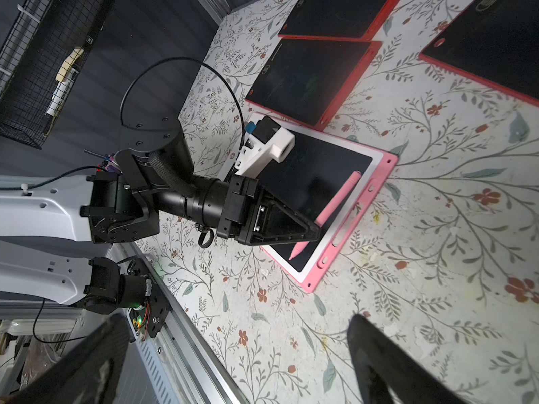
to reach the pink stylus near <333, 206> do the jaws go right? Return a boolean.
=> true
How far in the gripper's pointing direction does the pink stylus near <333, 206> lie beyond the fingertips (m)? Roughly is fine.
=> 0.18m
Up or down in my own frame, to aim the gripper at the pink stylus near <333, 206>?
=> down
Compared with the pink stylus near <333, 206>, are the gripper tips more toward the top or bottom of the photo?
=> bottom
